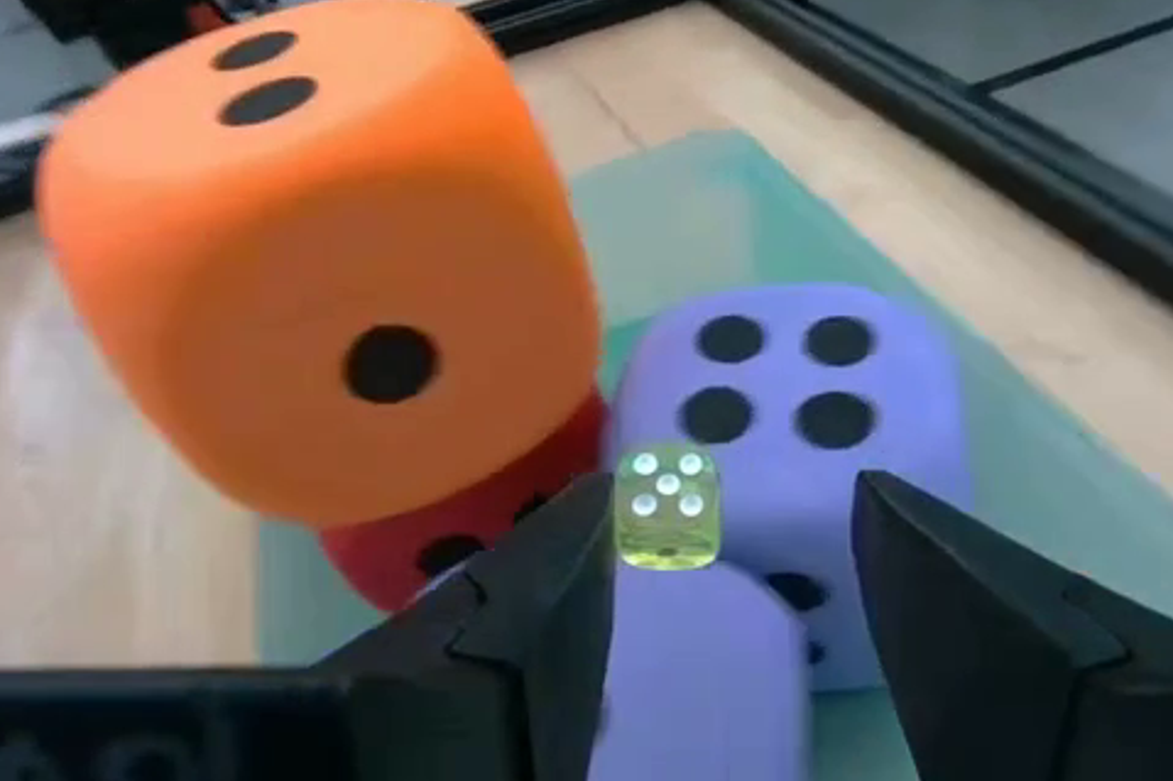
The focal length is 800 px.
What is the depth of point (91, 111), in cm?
14.2
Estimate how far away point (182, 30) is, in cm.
47.7
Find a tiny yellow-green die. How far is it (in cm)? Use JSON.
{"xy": [669, 512], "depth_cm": 10.7}
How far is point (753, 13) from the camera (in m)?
0.533
